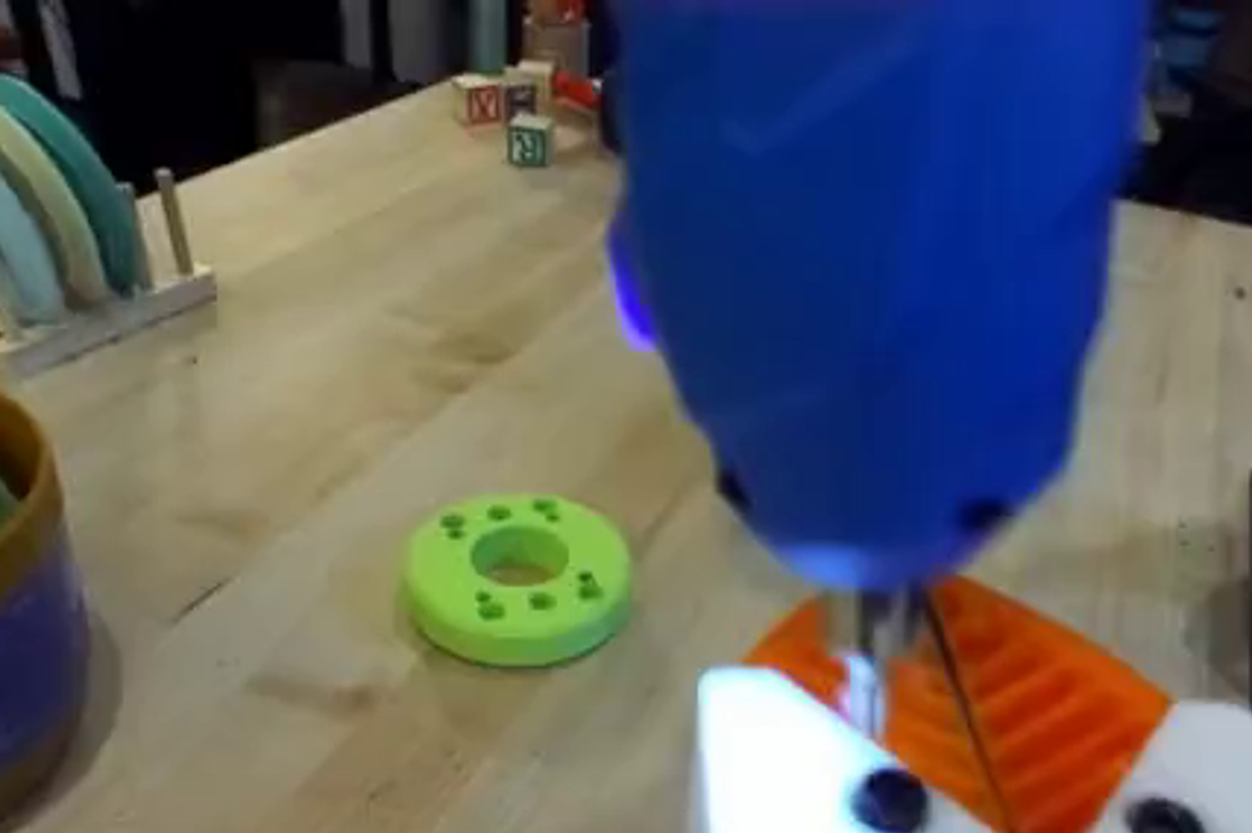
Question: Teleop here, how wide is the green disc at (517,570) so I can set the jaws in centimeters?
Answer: 8.5

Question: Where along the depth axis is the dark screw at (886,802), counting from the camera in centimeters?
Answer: 10.4

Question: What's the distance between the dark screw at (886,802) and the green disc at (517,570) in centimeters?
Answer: 33.6

